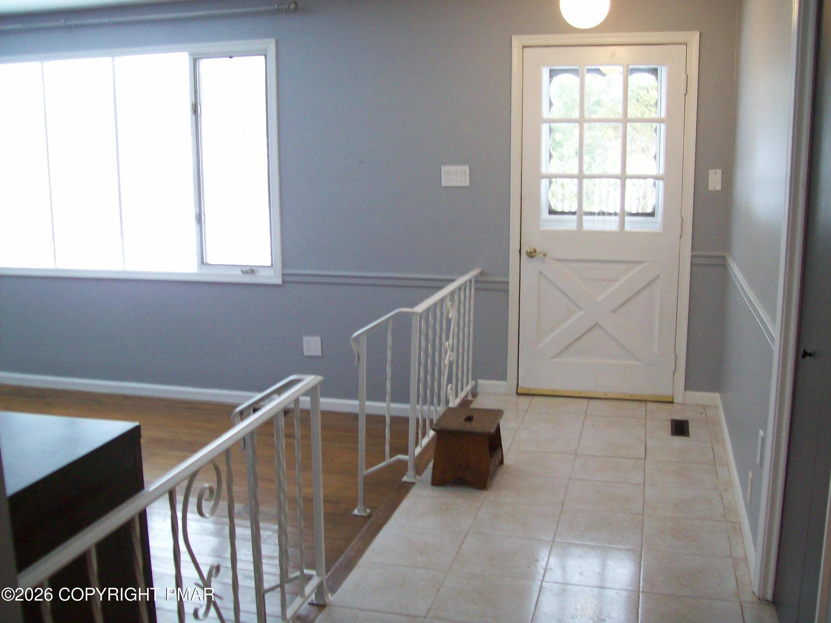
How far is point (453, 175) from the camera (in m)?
5.100
